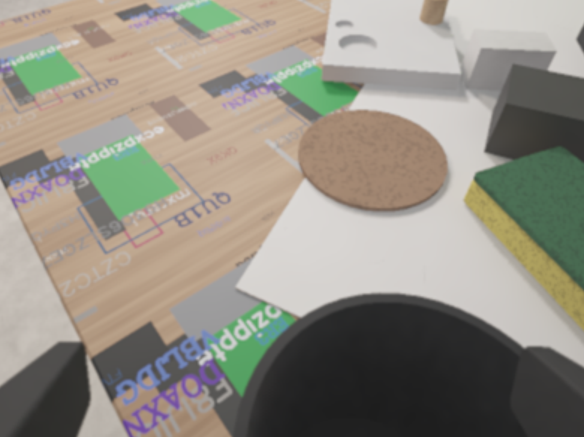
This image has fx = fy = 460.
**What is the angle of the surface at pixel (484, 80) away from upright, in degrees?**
0°

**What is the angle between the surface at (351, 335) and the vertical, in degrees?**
0°

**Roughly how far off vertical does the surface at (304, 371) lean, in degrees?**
1°

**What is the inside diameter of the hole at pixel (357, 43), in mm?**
35 millimetres

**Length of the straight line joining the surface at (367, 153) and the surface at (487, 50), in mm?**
135 millimetres

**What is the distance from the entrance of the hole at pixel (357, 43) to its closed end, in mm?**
6 millimetres

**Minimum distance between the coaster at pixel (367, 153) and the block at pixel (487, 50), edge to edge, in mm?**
74 millimetres

